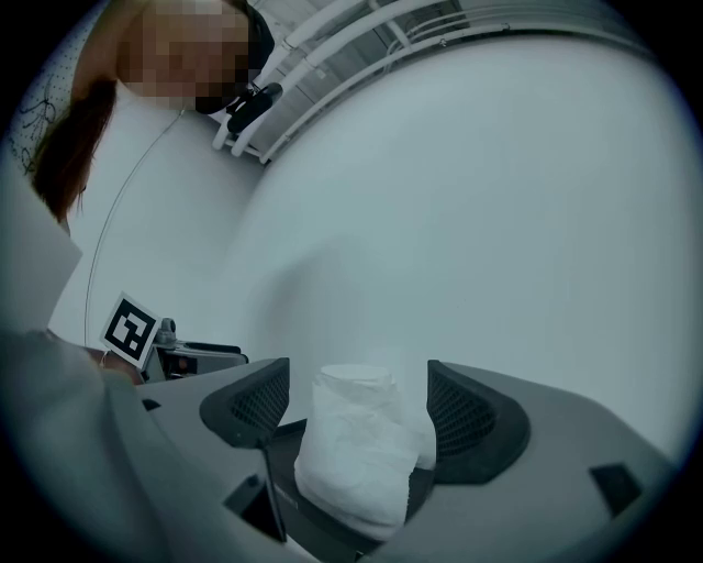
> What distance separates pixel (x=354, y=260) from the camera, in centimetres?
Approximately 23.7 cm.
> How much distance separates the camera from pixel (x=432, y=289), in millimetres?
160 mm.
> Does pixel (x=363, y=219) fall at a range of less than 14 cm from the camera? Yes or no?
no
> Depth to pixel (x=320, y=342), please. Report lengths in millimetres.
Depth: 232 mm.
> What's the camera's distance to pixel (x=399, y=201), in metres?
0.217 m or so.
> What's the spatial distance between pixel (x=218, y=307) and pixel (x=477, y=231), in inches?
I get 36.2 in.
